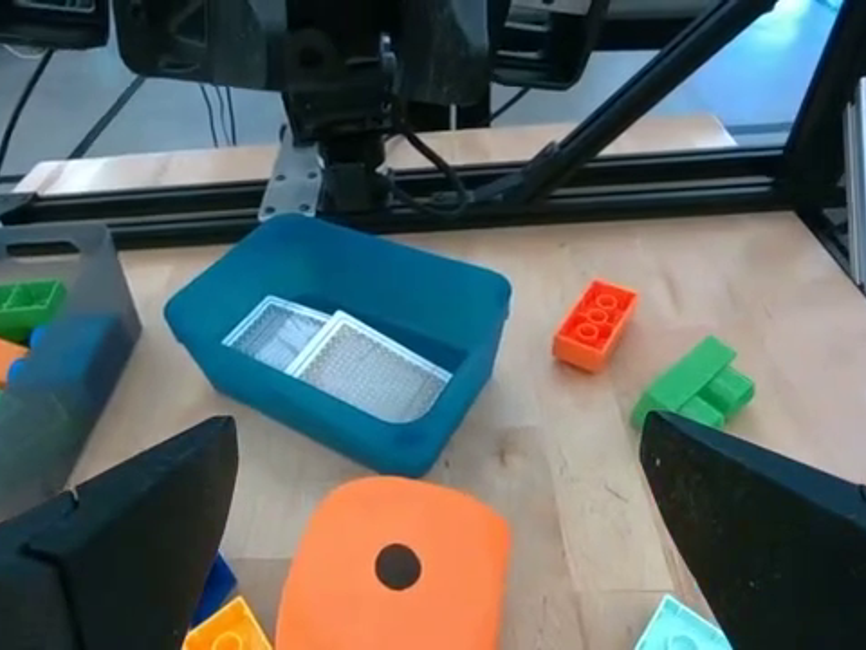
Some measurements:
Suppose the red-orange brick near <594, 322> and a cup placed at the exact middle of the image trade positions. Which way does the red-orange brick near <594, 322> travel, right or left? Left
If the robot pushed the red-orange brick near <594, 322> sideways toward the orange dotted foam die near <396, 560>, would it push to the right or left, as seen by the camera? Left
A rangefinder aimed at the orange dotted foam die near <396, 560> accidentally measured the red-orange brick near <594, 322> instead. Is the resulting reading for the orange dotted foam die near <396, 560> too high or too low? Too high
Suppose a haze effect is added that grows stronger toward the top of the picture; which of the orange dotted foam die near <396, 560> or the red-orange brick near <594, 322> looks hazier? The red-orange brick
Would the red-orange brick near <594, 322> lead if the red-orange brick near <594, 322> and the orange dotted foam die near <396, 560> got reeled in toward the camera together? No
